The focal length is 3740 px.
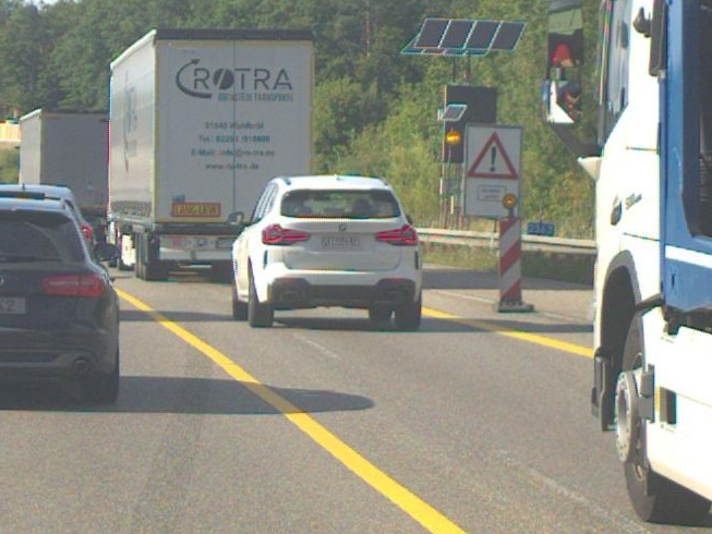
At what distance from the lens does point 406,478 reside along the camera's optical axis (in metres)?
19.7

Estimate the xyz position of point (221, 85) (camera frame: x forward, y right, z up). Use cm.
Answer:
(5903, -212, 285)

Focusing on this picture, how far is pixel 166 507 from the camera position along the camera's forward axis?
17.7 m

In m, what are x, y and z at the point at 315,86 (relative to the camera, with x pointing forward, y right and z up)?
(59.19, -0.64, 2.84)

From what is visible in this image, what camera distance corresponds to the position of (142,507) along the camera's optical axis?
17.6 metres

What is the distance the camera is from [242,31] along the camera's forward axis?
193 feet

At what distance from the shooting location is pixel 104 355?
2487 centimetres

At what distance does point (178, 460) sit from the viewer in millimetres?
20125

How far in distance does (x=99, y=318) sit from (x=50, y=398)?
119 centimetres

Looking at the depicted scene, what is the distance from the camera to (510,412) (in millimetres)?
25370

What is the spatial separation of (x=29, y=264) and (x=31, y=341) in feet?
1.68

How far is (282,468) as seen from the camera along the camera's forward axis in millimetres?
20303

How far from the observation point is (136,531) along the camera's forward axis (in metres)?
16.3

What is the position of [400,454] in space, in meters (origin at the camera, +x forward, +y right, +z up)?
(21.24, 0.25, -1.06)

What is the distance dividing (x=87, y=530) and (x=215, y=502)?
67.6 inches
